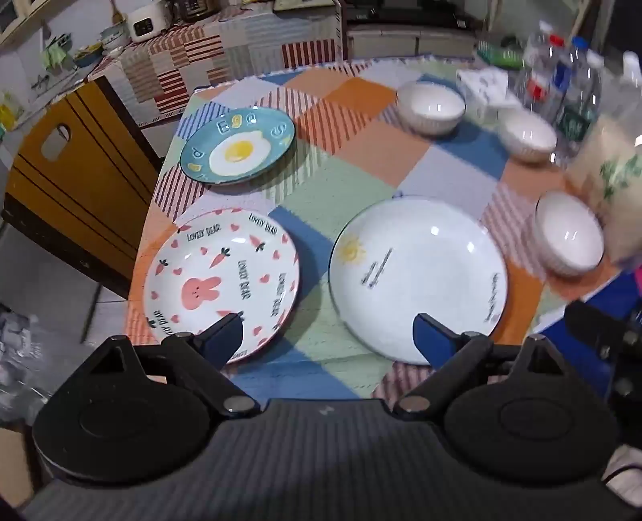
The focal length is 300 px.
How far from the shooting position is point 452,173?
400 mm

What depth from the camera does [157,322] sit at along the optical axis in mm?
303

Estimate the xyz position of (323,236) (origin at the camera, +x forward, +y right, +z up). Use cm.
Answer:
(36.8, -0.2, 1.3)

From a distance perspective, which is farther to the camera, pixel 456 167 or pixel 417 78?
pixel 417 78

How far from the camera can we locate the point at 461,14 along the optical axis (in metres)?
1.052

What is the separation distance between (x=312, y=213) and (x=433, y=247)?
0.521ft

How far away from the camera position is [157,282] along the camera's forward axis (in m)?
0.333

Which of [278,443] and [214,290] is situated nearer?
[278,443]

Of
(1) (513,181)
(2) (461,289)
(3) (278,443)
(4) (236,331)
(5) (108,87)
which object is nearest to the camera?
(3) (278,443)

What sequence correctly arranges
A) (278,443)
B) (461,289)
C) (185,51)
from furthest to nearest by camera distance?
(185,51) → (461,289) → (278,443)

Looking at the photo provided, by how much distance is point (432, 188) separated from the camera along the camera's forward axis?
1.278 feet

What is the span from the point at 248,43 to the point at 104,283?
1183 mm

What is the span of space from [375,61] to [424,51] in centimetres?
88.3

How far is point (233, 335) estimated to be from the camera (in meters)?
0.126

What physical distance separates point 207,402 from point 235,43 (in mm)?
1462

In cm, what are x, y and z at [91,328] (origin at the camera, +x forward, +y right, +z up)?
(110.8, -115.3, -40.1)

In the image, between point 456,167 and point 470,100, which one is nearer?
point 456,167

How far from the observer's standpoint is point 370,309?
12.01 inches

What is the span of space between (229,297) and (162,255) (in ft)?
0.369

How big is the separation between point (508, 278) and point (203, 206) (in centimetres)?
42.8

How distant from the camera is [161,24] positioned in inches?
40.90

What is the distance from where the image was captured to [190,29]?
41.20 inches

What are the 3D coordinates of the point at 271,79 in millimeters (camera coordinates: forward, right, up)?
(615, -124, 394)
